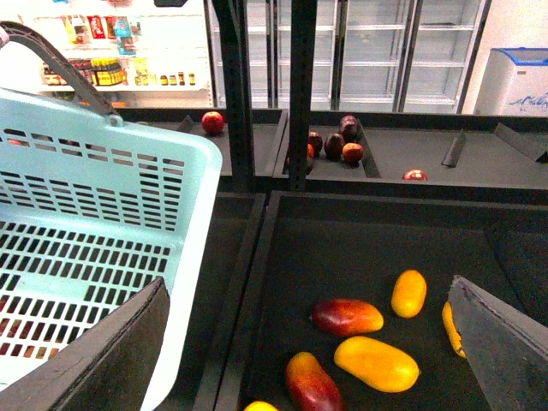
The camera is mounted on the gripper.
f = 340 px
The distance from the camera to the dark red mango at 347,316 is 578 mm.
The distance from the camera to point 121,364 is 77 mm.
The distance from the camera to point 377,300 is 653 mm.
